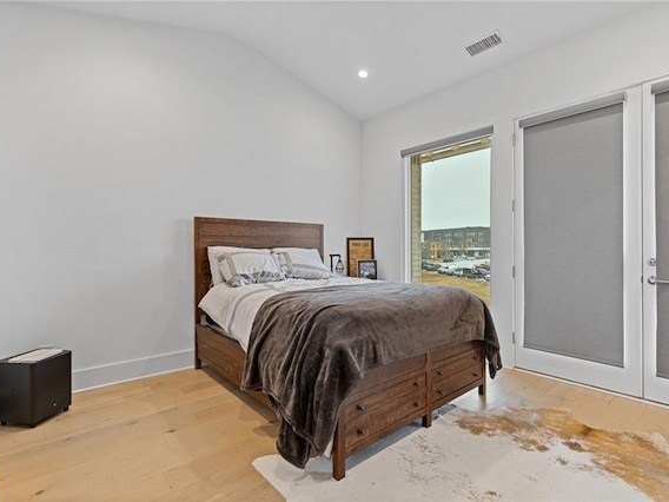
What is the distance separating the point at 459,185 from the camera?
13.5 ft

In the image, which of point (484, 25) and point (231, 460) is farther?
point (484, 25)

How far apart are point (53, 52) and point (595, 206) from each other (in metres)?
4.45

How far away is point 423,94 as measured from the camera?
420 centimetres

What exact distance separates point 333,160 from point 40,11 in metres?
3.05

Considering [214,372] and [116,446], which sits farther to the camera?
[214,372]

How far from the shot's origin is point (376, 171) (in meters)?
4.89

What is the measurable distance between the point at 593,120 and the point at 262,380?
3.24 metres

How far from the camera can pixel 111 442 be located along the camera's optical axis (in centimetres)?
213

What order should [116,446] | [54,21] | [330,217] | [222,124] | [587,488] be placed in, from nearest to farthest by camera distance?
[587,488] < [116,446] < [54,21] < [222,124] < [330,217]

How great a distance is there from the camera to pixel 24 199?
2709 mm

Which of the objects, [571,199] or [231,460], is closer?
[231,460]

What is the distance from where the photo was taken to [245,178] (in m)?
3.89

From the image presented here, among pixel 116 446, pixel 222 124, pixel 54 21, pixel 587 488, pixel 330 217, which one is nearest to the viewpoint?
pixel 587 488

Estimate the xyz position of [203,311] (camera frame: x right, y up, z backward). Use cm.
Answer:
(-124, -57, -346)

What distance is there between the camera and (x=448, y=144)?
405cm

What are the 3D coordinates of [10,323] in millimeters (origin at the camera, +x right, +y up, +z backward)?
(-2377, -531, -2665)

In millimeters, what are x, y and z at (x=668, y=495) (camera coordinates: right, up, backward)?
(1516, -1111, -1694)

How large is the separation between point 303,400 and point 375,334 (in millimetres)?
493

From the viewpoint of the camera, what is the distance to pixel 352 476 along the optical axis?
182 centimetres

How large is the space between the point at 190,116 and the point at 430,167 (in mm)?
2725

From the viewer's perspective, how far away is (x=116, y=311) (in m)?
3.11

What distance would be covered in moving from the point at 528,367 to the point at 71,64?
15.3 feet
